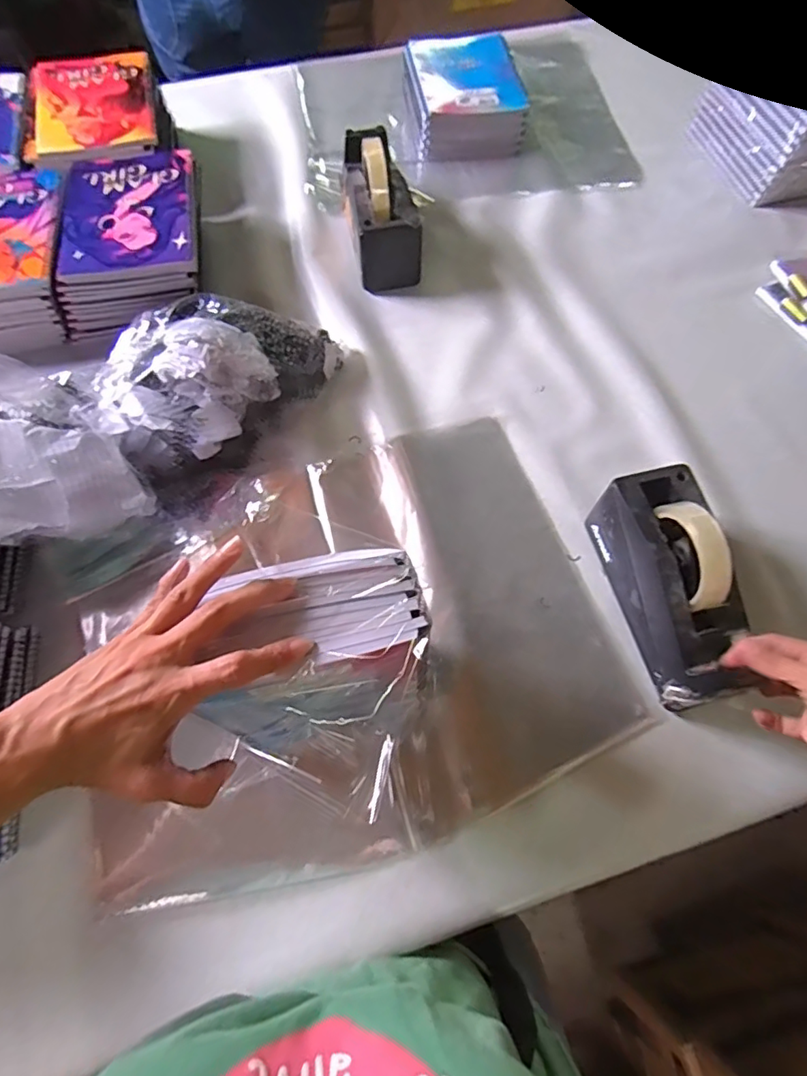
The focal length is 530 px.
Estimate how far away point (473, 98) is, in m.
0.782
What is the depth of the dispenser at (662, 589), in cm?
46.5
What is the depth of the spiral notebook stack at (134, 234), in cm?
66.6
